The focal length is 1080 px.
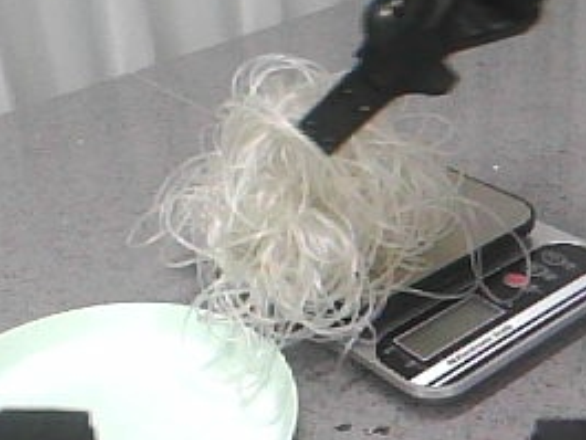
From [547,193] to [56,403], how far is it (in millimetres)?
321

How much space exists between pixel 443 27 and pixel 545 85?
0.40m

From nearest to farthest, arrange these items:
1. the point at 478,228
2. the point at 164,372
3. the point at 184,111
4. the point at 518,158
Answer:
1. the point at 164,372
2. the point at 478,228
3. the point at 518,158
4. the point at 184,111

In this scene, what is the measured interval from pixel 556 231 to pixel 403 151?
0.10 m

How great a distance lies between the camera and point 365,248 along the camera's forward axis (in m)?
0.52

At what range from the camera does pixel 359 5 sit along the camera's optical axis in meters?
1.02

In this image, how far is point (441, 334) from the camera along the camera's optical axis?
502 mm

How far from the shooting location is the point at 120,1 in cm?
89.2

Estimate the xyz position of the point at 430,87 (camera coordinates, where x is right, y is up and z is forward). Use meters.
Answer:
(0.057, 0.055, 0.451)

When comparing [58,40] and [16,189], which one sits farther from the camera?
[58,40]

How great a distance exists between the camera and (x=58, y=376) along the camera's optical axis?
52.9cm

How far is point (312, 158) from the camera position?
50.0 cm

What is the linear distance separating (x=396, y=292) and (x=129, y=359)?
13.6cm

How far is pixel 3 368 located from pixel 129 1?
17.43 inches

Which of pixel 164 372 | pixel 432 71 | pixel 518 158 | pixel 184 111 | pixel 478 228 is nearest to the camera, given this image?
pixel 432 71

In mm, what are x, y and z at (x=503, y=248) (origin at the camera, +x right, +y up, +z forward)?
(108, -15, 552)

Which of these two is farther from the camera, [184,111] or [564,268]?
[184,111]

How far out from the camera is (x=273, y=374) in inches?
19.35

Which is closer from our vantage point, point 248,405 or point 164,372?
point 248,405

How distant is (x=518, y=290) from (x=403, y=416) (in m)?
0.09

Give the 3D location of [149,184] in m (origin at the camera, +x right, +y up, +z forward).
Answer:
(-0.095, 0.023, 0.723)

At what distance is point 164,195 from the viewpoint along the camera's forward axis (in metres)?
0.71

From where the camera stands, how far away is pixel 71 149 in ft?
2.58
